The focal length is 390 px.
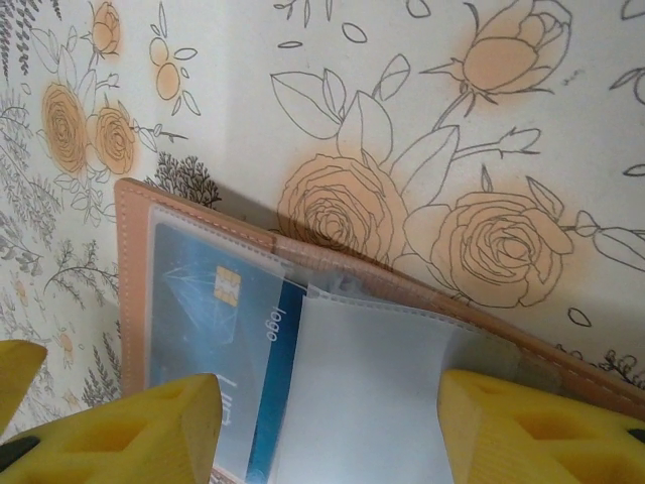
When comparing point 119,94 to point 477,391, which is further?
point 119,94

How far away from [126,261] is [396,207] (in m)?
0.093

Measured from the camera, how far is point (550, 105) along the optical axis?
0.241 ft

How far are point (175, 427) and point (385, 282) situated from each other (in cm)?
5.4

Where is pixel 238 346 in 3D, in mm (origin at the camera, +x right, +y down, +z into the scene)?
(-26, 31, 118)

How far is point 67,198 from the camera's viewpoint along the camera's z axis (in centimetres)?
19.0

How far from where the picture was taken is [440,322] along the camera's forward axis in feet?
0.286

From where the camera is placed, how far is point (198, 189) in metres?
0.135

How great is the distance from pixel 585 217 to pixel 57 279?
248mm

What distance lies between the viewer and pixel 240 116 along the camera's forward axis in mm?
117

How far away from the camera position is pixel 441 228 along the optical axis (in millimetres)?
90

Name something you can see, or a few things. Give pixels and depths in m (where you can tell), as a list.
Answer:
- credit card (202, 323): 0.123 m
- loose clear sleeve page (383, 403)

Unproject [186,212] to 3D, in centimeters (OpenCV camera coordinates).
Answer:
(-3.9, -0.8, 11.2)

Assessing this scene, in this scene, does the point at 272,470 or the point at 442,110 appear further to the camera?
the point at 272,470

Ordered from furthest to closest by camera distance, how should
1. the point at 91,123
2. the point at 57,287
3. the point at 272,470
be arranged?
1. the point at 57,287
2. the point at 91,123
3. the point at 272,470

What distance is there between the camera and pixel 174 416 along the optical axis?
0.070 m

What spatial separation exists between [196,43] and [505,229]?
0.104 metres

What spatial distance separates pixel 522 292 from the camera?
0.084 meters
